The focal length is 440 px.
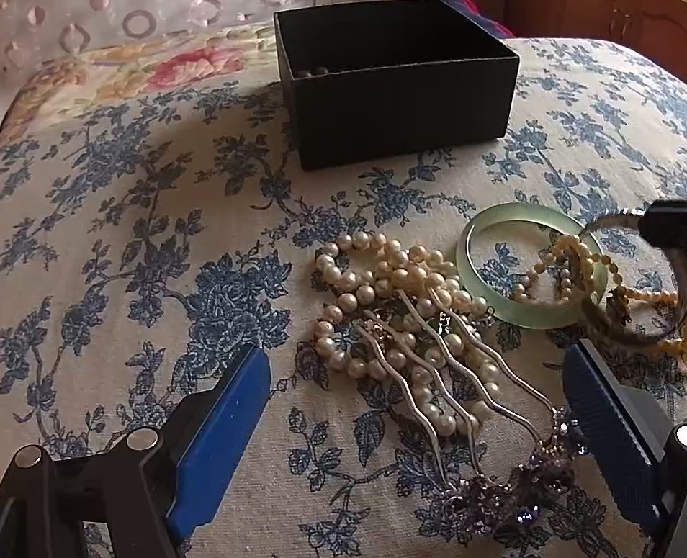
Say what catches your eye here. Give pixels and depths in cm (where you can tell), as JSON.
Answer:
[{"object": "wooden cabinet", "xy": [635, 7], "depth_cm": 100.5}, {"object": "dark metal bangle", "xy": [648, 296]}, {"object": "blue-flowered bedspread", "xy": [129, 245], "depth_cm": 21.3}, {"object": "green jade bangle", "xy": [513, 267]}, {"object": "pearl necklace", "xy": [375, 288]}, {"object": "black open box", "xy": [397, 79], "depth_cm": 20.5}]

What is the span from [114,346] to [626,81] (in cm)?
43.7

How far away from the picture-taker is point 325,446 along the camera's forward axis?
0.146m

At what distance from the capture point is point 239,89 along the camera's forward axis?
1.030 feet

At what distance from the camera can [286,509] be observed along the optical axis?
0.434 feet

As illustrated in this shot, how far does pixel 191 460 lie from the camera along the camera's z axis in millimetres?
75

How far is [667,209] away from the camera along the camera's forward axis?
147 millimetres

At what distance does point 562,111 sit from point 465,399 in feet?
0.773

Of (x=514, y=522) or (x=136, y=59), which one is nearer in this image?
(x=514, y=522)

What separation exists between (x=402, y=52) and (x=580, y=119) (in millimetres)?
146

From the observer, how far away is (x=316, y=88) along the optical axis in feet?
0.659

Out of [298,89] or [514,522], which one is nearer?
[514,522]

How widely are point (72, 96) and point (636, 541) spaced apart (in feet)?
4.292

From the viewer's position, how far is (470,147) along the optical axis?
250mm

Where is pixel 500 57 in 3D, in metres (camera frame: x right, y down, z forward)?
(0.082, -0.119, 0.206)

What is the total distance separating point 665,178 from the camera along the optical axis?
0.224 meters

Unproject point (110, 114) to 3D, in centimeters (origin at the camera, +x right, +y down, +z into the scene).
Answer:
(-19.5, -12.5, 30.7)

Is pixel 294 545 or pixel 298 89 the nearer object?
pixel 294 545
